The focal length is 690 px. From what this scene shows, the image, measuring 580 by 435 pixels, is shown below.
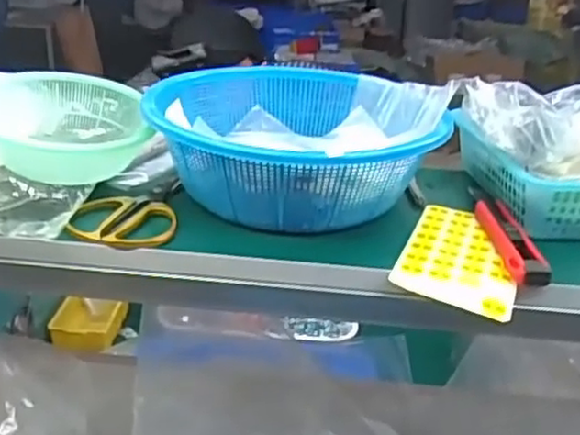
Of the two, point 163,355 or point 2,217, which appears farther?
point 163,355

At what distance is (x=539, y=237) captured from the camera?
61.0 centimetres

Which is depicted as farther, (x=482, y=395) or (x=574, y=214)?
(x=482, y=395)

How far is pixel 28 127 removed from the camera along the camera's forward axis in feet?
2.33

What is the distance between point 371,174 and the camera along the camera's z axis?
56.2 cm

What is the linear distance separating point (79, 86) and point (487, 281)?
44.0 centimetres

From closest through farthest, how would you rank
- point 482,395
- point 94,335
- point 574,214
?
point 574,214 < point 482,395 < point 94,335

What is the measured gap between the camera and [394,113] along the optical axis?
0.71m

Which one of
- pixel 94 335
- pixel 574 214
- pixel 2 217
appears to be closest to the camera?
pixel 2 217

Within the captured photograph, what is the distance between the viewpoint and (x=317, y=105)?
0.76 metres

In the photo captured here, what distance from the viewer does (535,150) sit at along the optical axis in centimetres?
61.0

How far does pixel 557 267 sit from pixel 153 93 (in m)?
0.40

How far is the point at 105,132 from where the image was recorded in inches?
27.48

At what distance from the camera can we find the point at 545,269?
538 mm

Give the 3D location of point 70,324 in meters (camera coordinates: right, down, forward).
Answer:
(-0.377, 0.183, 1.178)

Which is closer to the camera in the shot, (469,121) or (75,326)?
(469,121)

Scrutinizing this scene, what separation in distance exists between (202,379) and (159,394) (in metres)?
0.05

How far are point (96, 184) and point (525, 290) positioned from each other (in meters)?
0.39

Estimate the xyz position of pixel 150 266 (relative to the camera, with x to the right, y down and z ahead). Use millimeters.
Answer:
(-112, 40, 556)

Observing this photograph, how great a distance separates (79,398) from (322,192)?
31.5cm

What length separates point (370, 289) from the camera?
0.54m

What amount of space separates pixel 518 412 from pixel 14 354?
519 millimetres

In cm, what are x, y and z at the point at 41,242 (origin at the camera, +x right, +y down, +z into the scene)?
(-19.5, 2.0, 54.0)
